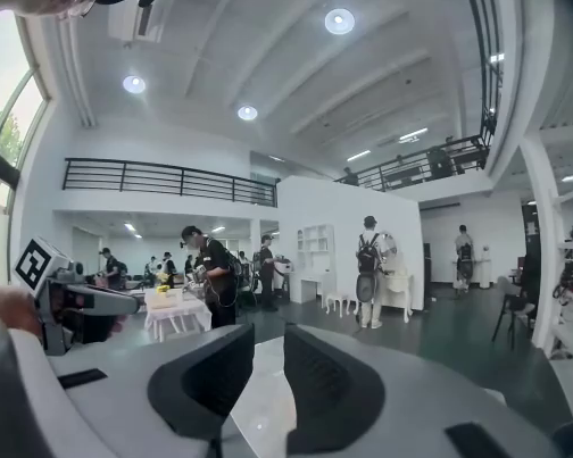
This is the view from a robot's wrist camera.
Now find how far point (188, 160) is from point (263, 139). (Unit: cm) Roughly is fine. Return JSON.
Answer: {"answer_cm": 281}
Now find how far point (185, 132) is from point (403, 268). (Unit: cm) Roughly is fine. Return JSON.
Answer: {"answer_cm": 633}
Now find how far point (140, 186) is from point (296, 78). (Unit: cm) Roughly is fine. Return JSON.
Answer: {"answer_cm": 503}
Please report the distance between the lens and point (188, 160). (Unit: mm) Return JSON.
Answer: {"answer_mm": 4143}
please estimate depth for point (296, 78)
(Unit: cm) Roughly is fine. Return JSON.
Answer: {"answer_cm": 404}
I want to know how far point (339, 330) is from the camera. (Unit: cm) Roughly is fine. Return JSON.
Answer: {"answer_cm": 246}
